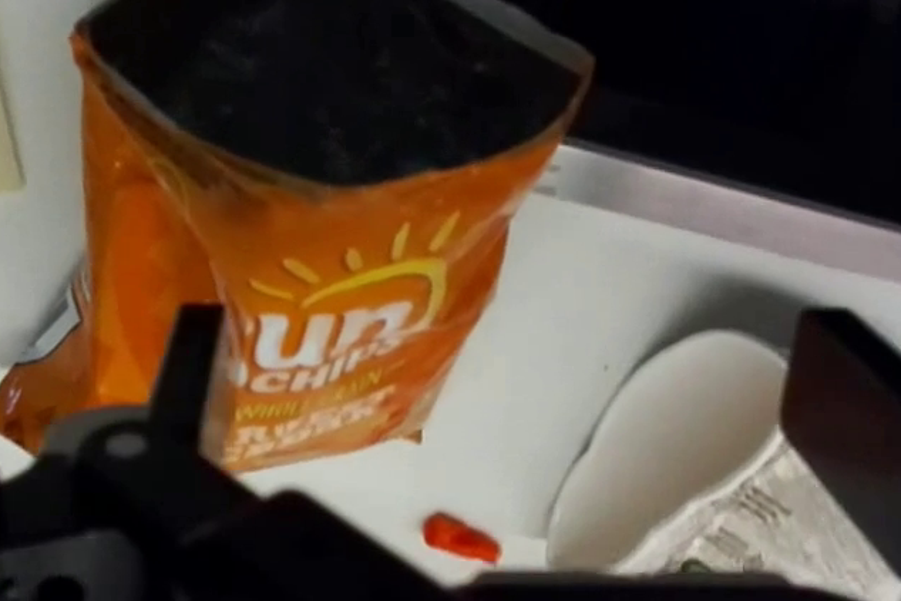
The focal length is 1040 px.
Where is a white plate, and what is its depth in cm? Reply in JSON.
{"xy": [689, 420], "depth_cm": 31.8}
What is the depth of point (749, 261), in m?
0.328
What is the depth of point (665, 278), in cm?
32.6
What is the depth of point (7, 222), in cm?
28.0
